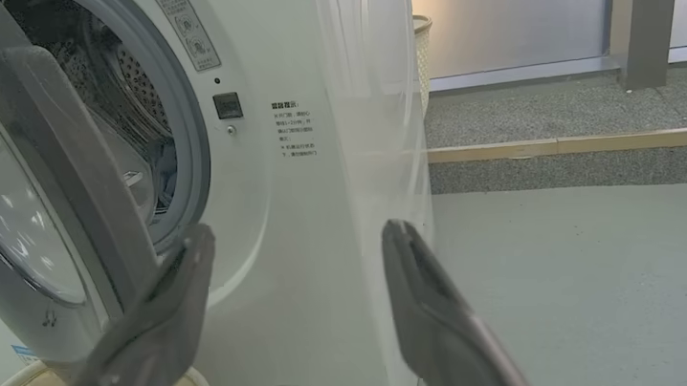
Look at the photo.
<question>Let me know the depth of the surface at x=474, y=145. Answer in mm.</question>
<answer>Approx. 1106 mm.</answer>
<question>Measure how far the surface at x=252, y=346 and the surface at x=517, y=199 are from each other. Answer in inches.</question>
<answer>Approx. 30.2 in.</answer>
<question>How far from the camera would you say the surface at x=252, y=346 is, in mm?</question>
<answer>Approx. 539 mm.</answer>
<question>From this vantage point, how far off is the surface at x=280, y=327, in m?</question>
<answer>Approx. 0.509 m.</answer>
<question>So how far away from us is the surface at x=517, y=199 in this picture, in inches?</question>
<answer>Approx. 43.4 in.</answer>
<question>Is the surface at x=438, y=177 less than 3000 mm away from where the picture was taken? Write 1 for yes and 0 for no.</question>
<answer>1</answer>
